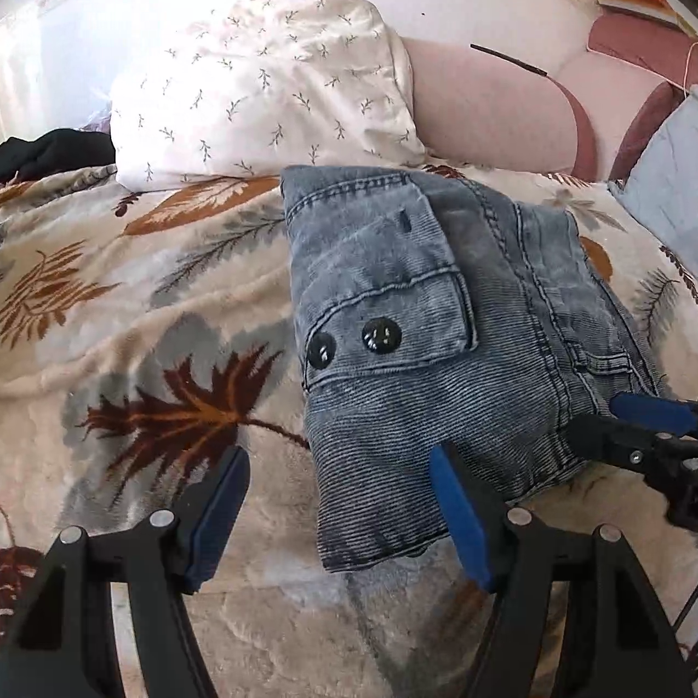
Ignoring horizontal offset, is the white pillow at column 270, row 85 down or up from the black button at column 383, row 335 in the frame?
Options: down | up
up

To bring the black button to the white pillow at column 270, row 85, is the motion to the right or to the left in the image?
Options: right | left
left

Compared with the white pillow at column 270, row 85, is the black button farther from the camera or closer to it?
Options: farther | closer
closer

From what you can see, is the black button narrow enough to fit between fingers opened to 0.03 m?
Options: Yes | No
Yes

